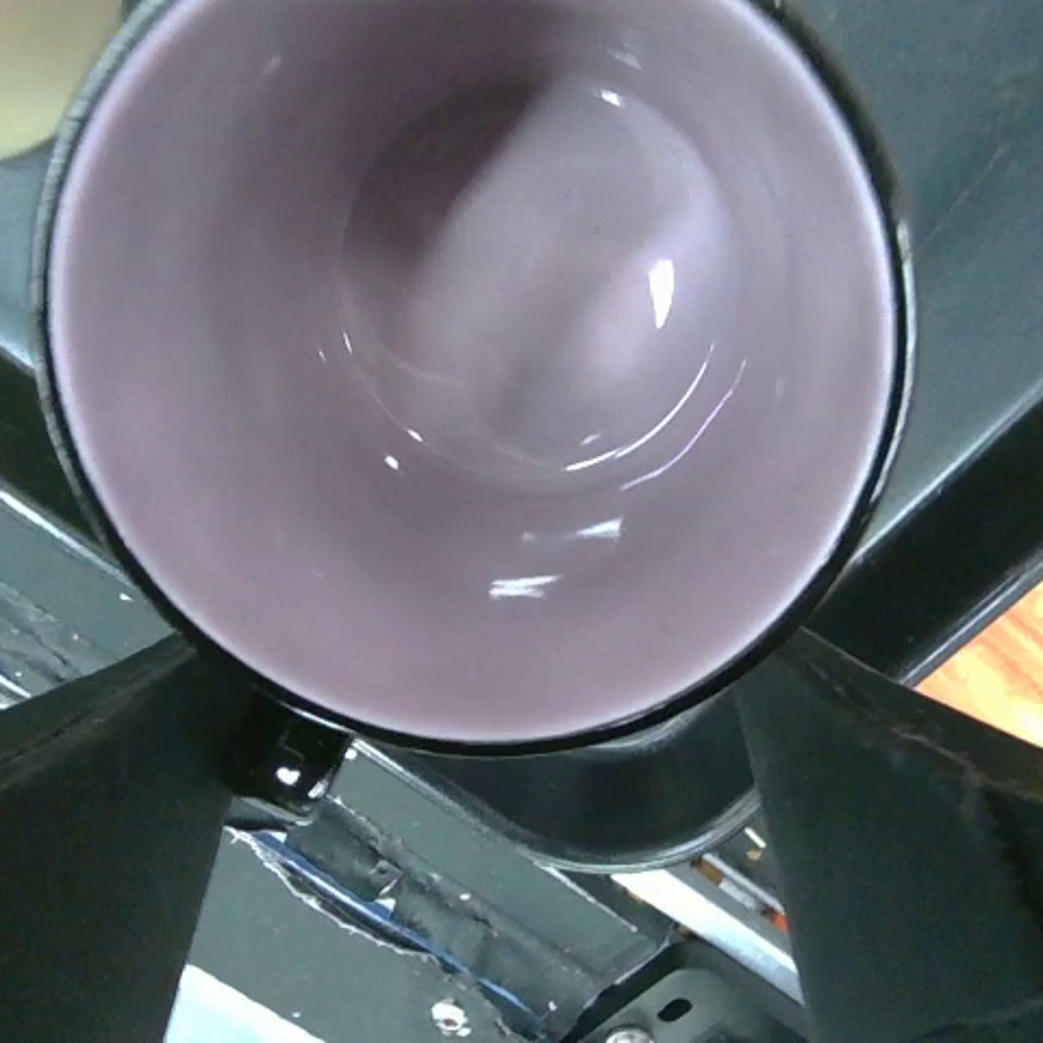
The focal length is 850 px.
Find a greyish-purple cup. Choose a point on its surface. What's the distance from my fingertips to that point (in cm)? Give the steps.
Where the fingertips would meet: pixel (498, 627), depth ≈ 14.9 cm
Greyish-purple cup: pixel (476, 327), depth ≈ 15.6 cm
Ahead = object depth - fingertip depth = 15.6 - 14.9 = 0.7 cm
Right of the fingertips ≈ -0.4 cm
Down from the fingertips ≈ -5.4 cm
Straight-line distance = √(ahead² + right² + down²) = √(0.7² + (-0.4)² + (-5.4)²) = 5.5 cm
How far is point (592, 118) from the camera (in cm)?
13.9
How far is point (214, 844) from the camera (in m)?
0.126
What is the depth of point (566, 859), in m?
0.185
